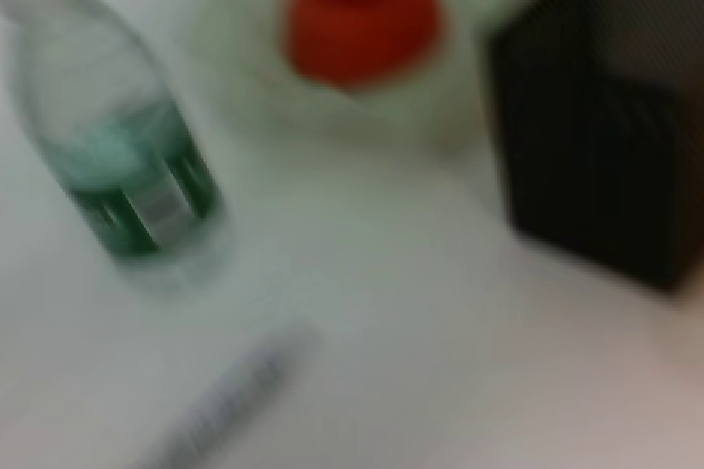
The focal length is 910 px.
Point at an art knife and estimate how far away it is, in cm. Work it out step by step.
Location: (207, 418)
Edges: (194, 408), (226, 442)
Size in pixels = √((226 − 194)² + (442 − 408)²) = 47 px
Real size ≈ 1.9 cm
Distance = focal length × real size ÷ size in pixels = 910 × 1.9 ÷ 47 = 36.8 cm
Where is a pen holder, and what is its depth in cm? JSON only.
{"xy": [611, 124], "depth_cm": 30.0}
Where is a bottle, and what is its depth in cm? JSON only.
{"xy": [111, 142], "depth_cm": 35.5}
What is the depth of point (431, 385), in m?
0.331
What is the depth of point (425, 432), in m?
0.319
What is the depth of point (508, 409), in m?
0.316
